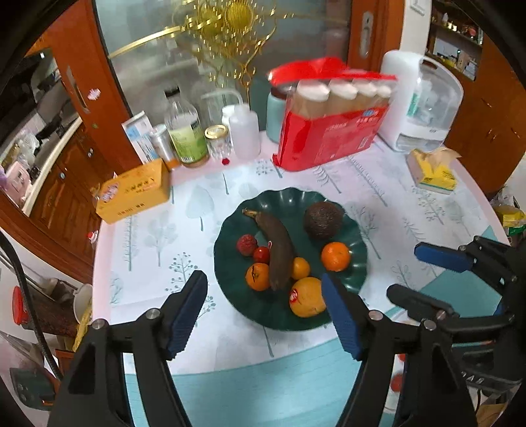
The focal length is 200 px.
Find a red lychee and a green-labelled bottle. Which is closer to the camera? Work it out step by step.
Red lychee: pixel (247, 244), depth ≈ 30.7 cm
Green-labelled bottle: pixel (187, 135), depth ≈ 37.1 cm
Depths: 30.7 < 37.1
Answer: red lychee
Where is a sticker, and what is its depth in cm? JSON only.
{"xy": [294, 295], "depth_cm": 24.6}
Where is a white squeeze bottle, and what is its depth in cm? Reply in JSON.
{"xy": [245, 135], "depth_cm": 40.3}
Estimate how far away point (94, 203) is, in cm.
111.3
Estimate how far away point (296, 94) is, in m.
0.270
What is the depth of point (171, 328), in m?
0.070
